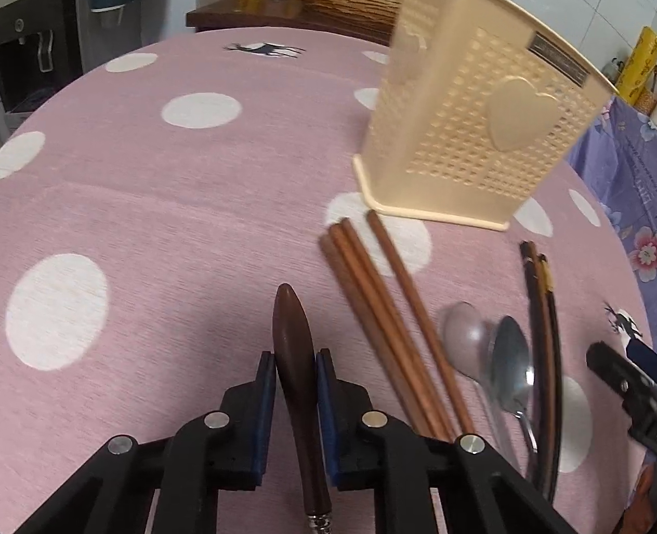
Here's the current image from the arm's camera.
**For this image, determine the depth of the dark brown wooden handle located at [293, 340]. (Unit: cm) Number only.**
11.1

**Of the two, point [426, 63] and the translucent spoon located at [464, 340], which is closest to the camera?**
point [426, 63]

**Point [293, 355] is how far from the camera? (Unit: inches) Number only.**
4.2

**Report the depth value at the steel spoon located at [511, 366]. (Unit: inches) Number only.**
5.7

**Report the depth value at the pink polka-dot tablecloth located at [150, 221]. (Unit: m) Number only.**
0.161

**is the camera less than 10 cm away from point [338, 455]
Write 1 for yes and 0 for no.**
1

